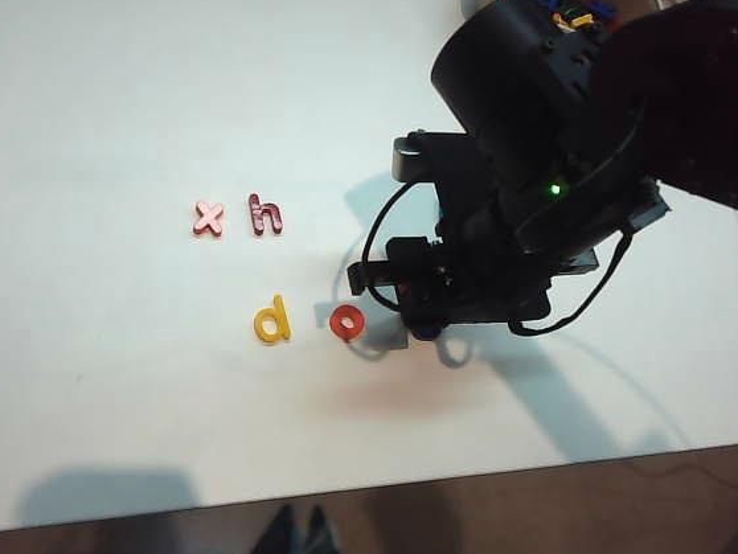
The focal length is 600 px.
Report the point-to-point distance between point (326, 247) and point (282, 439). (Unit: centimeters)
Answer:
14.5 centimetres
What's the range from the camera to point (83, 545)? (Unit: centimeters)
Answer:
100.7 centimetres
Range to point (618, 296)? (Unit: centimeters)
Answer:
50.8 centimetres
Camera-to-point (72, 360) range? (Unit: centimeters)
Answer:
37.4 centimetres
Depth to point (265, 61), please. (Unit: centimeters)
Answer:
50.5 centimetres
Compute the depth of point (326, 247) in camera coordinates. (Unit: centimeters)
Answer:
45.2 centimetres
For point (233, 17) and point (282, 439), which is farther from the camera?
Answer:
point (233, 17)
